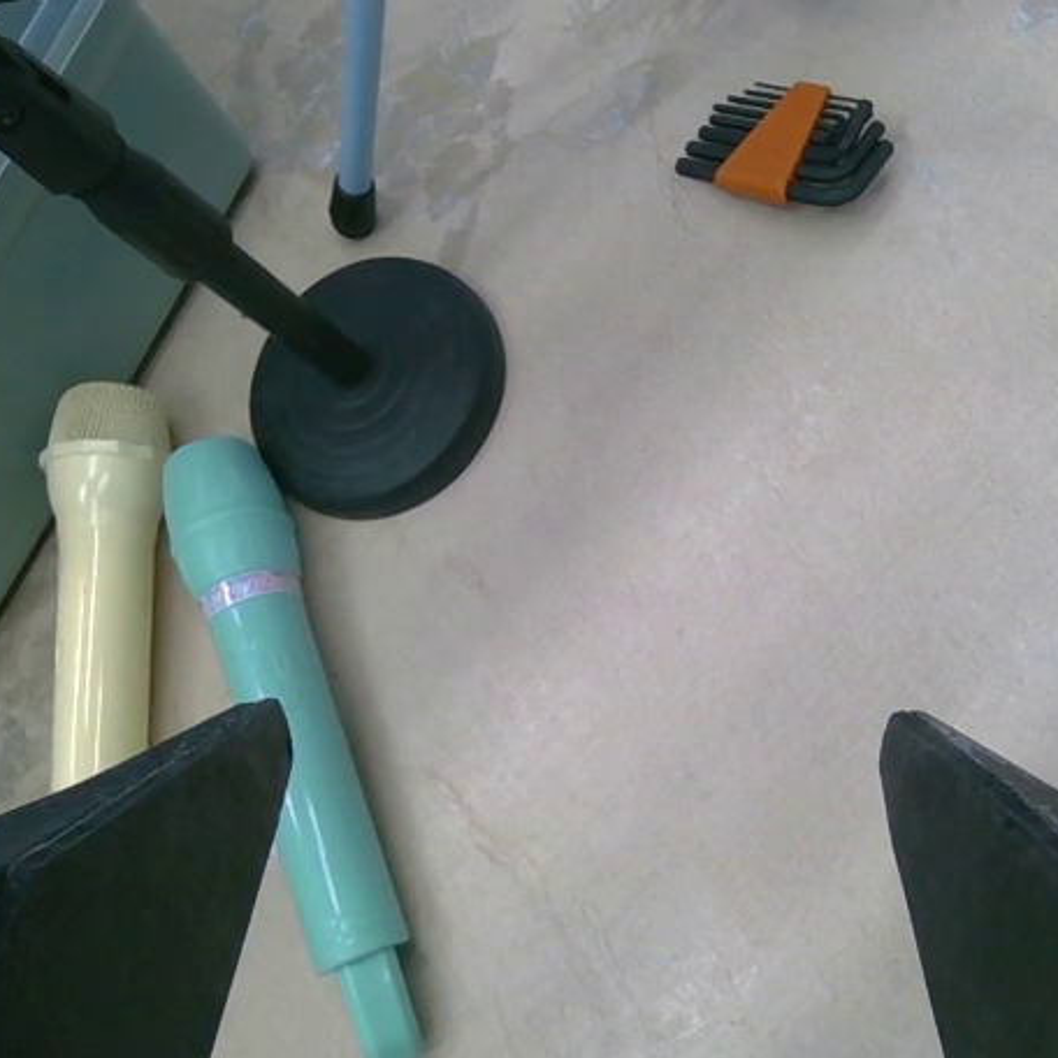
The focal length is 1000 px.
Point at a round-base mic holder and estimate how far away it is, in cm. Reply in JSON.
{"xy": [370, 441], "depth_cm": 38.6}
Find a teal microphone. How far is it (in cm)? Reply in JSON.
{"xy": [233, 534], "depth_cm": 36.7}
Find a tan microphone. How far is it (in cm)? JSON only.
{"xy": [103, 453], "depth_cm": 38.8}
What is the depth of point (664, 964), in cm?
32.2
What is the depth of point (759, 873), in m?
0.32
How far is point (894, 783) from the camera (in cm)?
14.1
